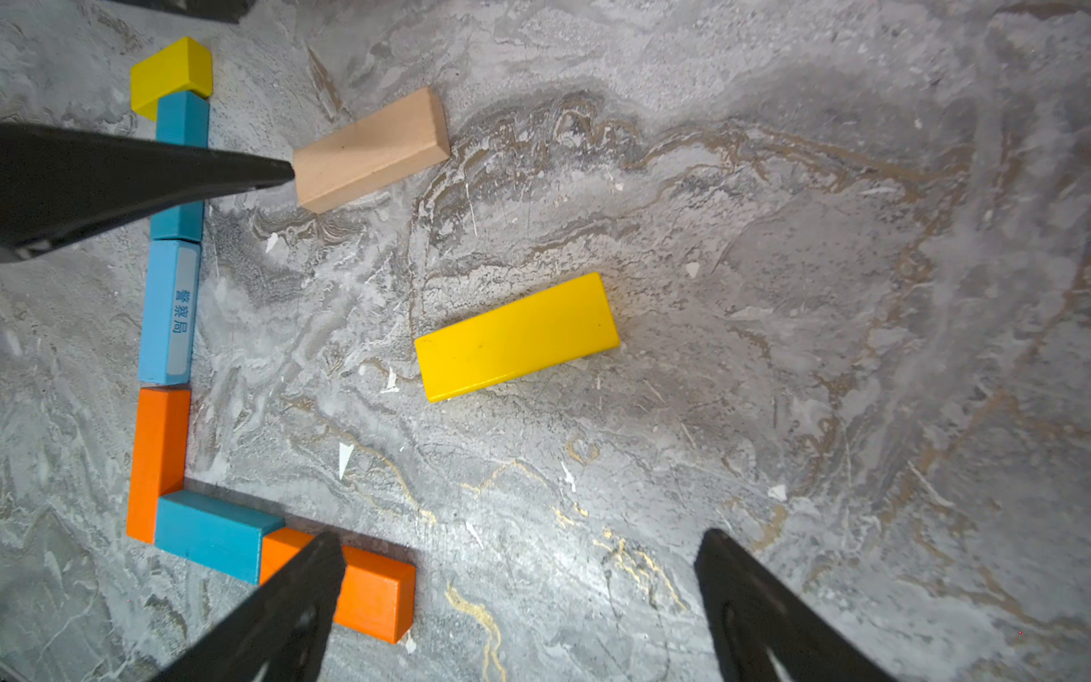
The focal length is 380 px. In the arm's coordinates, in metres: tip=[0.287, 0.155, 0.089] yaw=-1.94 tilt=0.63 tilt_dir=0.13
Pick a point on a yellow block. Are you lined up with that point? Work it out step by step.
Yellow block: at (554, 325)
Where the gripper would land if lowered straight down: (585, 474)
Error right in the picture ≈ -0.010 m
Error up in the picture ≈ 0.061 m
Picture right, in the arm's axes = (cos(yaw), sin(yaw)) = (cos(-1.94), sin(-1.94)) = (-0.361, -0.933)
Picture up, in the arm's axes = (-sin(yaw), cos(yaw)) = (0.933, -0.361)
Move = error right × picture right + error up × picture up = -0.010 × (-0.361, -0.933) + 0.061 × (0.933, -0.361) = (0.061, -0.013) m
Goal = tip + move = (0.287, 0.155) + (0.061, -0.013) = (0.348, 0.142) m
Distance to move = √(0.061² + (-0.013)²) = 0.062 m
Lined up (within 0.02 m)? 0.062 ≥ 0.02, so no
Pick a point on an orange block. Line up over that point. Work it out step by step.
Orange block: at (165, 403)
Where the gripper would land if lowered straight down: (585, 474)
Error right in the picture ≈ -0.263 m
Error up in the picture ≈ 0.019 m
Picture right, in the arm's axes = (cos(yaw), sin(yaw)) = (cos(-1.94), sin(-1.94)) = (-0.361, -0.933)
Picture up, in the arm's axes = (-sin(yaw), cos(yaw)) = (0.933, -0.361)
Move = error right × picture right + error up × picture up = -0.263 × (-0.361, -0.933) + 0.019 × (0.933, -0.361) = (0.113, 0.239) m
Goal = tip + move = (0.287, 0.155) + (0.113, 0.239) = (0.400, 0.394) m
Distance to move = √(0.113² + 0.239²) = 0.264 m
Lined up before moving (within 0.02 m)? 0.264 ≥ 0.02, so no
